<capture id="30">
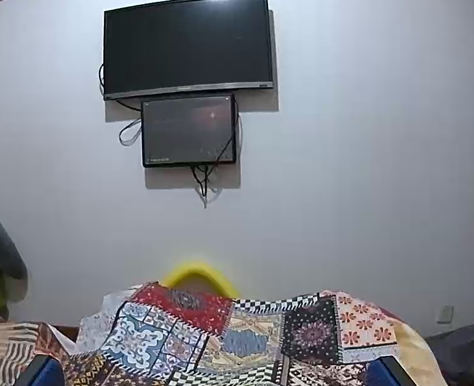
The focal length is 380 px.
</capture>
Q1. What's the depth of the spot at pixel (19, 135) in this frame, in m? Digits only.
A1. 1.67

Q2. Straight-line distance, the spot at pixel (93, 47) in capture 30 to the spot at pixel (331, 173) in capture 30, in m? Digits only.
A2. 1.23

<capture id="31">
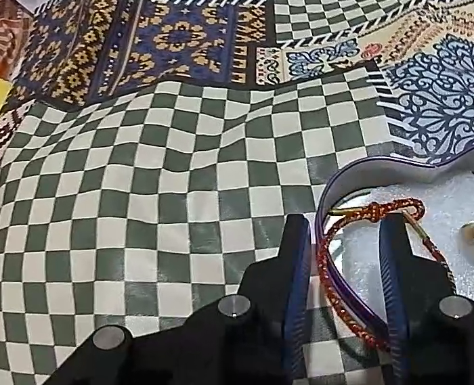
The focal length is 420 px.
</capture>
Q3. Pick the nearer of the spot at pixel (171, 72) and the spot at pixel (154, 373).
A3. spot at pixel (154, 373)

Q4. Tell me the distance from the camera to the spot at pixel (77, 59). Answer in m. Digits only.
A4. 0.27

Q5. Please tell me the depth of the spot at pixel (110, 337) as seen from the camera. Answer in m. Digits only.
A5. 0.08

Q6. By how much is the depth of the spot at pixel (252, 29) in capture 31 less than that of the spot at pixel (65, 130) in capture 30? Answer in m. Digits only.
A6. 1.34

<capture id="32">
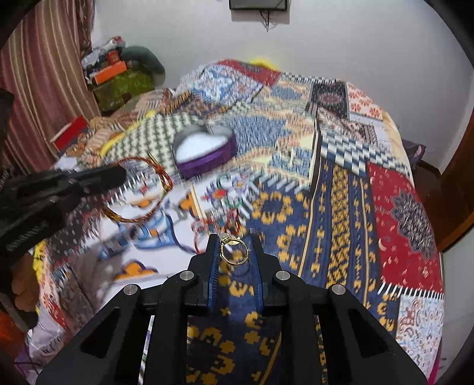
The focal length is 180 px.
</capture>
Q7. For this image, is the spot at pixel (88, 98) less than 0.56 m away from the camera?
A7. Nope.

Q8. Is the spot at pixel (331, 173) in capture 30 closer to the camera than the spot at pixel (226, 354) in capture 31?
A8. Nope.

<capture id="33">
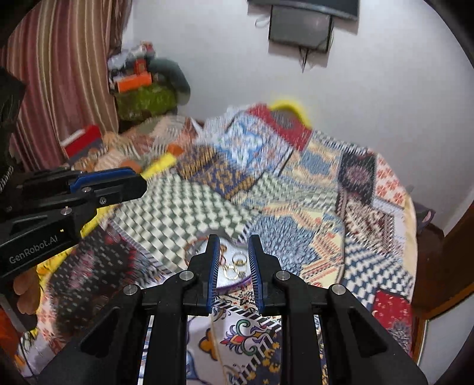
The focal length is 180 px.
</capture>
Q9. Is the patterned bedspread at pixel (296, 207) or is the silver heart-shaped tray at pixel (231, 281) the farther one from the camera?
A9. patterned bedspread

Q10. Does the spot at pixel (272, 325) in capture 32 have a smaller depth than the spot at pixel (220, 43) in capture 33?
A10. Yep.

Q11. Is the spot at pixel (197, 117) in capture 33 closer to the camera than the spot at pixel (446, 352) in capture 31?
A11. Nope.

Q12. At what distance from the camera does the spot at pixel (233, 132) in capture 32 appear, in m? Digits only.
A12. 0.26

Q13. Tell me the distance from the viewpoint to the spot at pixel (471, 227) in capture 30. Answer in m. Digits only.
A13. 1.58

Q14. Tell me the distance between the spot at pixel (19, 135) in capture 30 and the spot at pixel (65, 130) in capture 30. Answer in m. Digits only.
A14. 0.27

